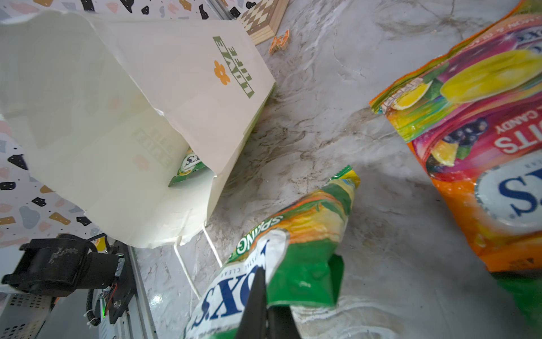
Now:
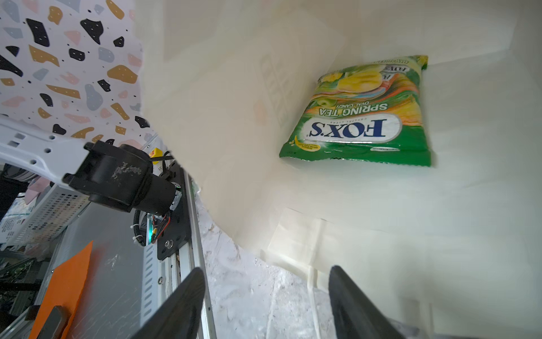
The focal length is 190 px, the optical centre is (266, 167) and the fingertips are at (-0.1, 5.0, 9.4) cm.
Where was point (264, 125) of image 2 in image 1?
[148, 168]
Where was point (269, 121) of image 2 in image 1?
[152, 166]
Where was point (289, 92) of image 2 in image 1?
[169, 145]
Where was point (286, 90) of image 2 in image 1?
[164, 145]
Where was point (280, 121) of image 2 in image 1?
[164, 164]
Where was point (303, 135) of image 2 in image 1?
[182, 167]
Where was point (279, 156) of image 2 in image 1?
[168, 186]
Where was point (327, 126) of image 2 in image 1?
[195, 156]
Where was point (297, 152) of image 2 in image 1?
[179, 178]
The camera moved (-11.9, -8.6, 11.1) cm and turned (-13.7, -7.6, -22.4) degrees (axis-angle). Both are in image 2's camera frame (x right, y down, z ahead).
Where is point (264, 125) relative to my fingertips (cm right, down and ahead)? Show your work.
In image 1: (148, 168)
Lens distortion: small
Corrected for the turn = (148, 168) rotated by (13.7, 7.6, 22.4) degrees = (192, 84)
Disparity in x = 192 - 264 = -72 px
Pixels from centre = 192 - 266 = -74 px
Depth = (focal length * move right - pixels from centre * move ahead) / disparity = (190 * (-11.9) - (-74) * 11.1) / (-72) = (-2261 - (-821.4)) / (-72) = -1439.6 / (-72) = 20.0 cm
Right of the camera ~ -0.2 cm
Down from the camera ~ -4.2 cm
From the fingertips = (right, down, depth) - fingertips = (-0.2, -4.2, 20.0) - (-0.1, 5.0, 9.4) = (-0.1, -9.2, 10.6) cm
Would closing now pinch that exact spot? no
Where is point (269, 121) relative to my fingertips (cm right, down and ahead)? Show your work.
In image 1: (152, 166)
Lens distortion: small
Corrected for the turn = (152, 166) rotated by (13.7, 7.6, 22.4) degrees = (196, 83)
Disparity in x = 196 - 269 = -73 px
Pixels from centre = 196 - 266 = -70 px
Depth = (focal length * move right - pixels from centre * move ahead) / disparity = (190 * (-11.9) - (-70) * 11.1) / (-73) = (-2261 - (-777)) / (-73) = -1484 / (-73) = 20.3 cm
Right of the camera ~ 0.3 cm
Down from the camera ~ -4.6 cm
From the fingertips = (right, down, depth) - fingertips = (0.3, -4.6, 20.3) - (-0.1, 5.0, 9.4) = (0.4, -9.6, 10.9) cm
Would closing now pinch that exact spot? no
